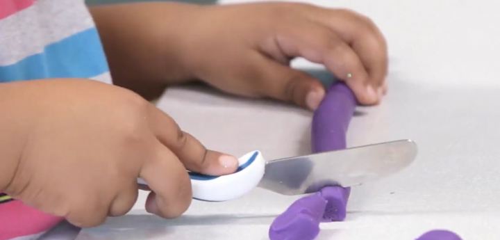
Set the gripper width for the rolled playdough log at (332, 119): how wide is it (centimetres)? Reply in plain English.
From the image, the width of the rolled playdough log at (332, 119) is estimated at 2 centimetres.
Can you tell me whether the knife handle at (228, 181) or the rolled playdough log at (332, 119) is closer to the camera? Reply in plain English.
Between the knife handle at (228, 181) and the rolled playdough log at (332, 119), the one more in the foreground is the knife handle.
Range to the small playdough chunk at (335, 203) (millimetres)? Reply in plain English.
In this image, the depth of the small playdough chunk at (335, 203) is roughly 610 millimetres.
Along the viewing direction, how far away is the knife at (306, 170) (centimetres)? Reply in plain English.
In this image, the depth of the knife at (306, 170) is roughly 62 centimetres.
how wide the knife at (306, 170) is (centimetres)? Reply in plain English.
The true width of the knife at (306, 170) is 2 centimetres.
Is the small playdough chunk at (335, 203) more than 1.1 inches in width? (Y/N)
N
